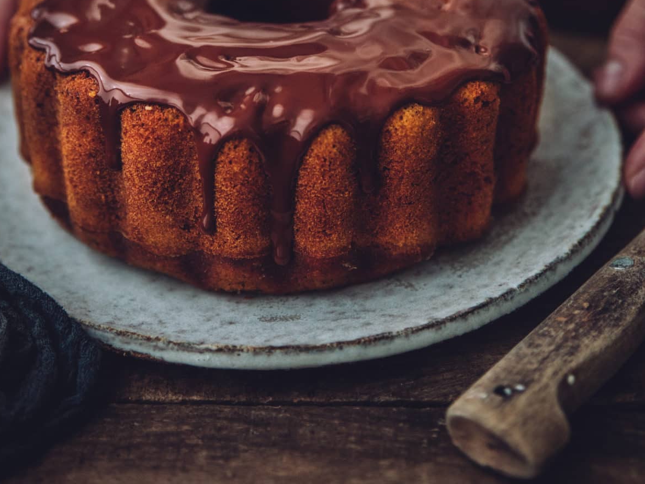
- nearest to cam (the ceramic plate seen at x=322, y=316|the chocolate glaze on cake seen at x=280, y=24): The ceramic plate.
- depth of the bundt cake seen at x=275, y=90: 566 millimeters.
- the chocolate glaze on cake seen at x=280, y=24 / the surface at x=477, y=225 distance: 128 millimeters.
- the ceramic plate seen at x=322, y=316 to the bundt cake seen at x=275, y=90 straight line: 88 millimeters.
- the surface at x=643, y=164 z-depth: 629 millimeters.
- estimated 3D distance, the surface at x=356, y=103 to the surface at x=40, y=209: 159 millimeters.
